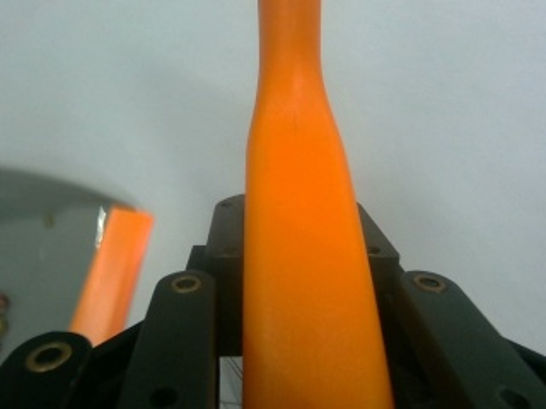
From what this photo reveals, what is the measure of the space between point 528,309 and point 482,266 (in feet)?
0.06

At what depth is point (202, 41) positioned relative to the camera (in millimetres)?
202

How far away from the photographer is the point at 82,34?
0.21 meters

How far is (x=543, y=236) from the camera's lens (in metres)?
0.14

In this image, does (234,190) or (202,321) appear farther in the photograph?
(234,190)

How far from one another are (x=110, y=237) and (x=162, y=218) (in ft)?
0.07

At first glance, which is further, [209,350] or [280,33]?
[280,33]

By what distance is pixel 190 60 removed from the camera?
196 millimetres

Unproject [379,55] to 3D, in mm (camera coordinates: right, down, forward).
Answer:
(53, -75, 189)

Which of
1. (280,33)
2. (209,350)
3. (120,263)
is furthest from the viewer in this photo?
(120,263)

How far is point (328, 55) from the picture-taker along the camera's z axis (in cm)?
19.2

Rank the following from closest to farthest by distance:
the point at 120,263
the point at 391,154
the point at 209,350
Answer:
1. the point at 209,350
2. the point at 120,263
3. the point at 391,154

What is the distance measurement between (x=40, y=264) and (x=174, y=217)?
2.25 inches

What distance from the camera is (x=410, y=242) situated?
0.14 m

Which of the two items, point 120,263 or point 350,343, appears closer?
point 350,343

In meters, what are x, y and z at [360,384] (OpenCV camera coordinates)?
(0.015, 0.030, 0.063)

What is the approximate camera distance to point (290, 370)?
0.06 metres

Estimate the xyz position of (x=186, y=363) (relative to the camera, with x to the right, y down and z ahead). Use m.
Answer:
(-0.012, 0.023, 0.052)

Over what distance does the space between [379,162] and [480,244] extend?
0.05 m

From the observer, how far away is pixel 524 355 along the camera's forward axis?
0.07m

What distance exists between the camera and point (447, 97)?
173 millimetres

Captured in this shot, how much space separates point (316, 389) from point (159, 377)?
0.03m

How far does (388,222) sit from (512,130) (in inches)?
2.81
